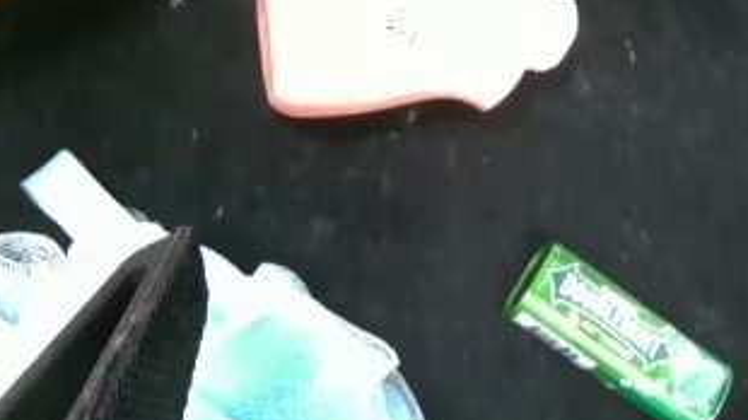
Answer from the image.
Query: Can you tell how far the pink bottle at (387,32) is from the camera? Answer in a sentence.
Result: The camera's distance to the pink bottle at (387,32) comes out to 25.6 cm.
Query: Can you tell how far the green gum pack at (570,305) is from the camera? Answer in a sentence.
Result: The camera's distance to the green gum pack at (570,305) comes out to 26.4 cm.
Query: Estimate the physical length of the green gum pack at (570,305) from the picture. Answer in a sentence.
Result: The estimate for the length of the green gum pack at (570,305) is 8.3 cm.
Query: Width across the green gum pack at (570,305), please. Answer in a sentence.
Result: Side to side, the width of the green gum pack at (570,305) is about 2.9 cm.
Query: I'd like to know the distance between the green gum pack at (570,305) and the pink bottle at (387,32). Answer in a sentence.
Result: The 3D distance between the green gum pack at (570,305) and the pink bottle at (387,32) comes to 10.9 cm.
